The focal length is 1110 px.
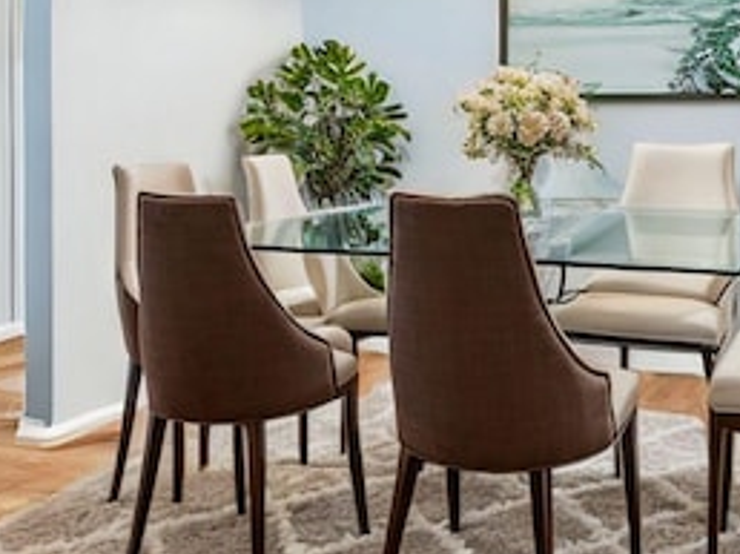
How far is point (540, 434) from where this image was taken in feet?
7.83

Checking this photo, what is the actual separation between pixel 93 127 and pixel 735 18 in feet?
9.17

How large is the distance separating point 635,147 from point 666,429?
1.22m

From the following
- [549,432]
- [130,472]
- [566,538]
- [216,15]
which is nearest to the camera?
[549,432]

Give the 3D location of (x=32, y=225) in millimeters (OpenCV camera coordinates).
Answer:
(-1219, -194, 4054)

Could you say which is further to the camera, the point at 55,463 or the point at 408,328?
the point at 55,463

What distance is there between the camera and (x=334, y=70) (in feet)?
17.3

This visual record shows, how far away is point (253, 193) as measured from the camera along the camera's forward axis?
396 cm

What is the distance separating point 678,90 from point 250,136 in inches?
77.4

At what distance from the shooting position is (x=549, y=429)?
2.39 meters

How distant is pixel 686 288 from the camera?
4.00 meters

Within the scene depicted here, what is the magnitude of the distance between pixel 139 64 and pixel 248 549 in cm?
223

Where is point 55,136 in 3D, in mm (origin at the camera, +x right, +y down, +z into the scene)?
(-1129, -510, 3980)

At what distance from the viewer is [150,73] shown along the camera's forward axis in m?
4.54

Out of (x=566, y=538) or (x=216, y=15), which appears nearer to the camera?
(x=566, y=538)

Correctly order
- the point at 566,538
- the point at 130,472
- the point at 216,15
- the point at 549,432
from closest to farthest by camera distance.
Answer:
the point at 549,432 → the point at 566,538 → the point at 130,472 → the point at 216,15

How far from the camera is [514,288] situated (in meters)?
2.29

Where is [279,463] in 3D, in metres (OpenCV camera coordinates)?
(-0.29, 0.59, 3.69)

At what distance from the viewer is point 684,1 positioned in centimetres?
486

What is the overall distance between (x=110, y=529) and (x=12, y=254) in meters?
2.89

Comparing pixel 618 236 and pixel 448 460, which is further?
pixel 618 236

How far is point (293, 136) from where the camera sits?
5.18m

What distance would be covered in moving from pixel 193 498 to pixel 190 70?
2.13 meters
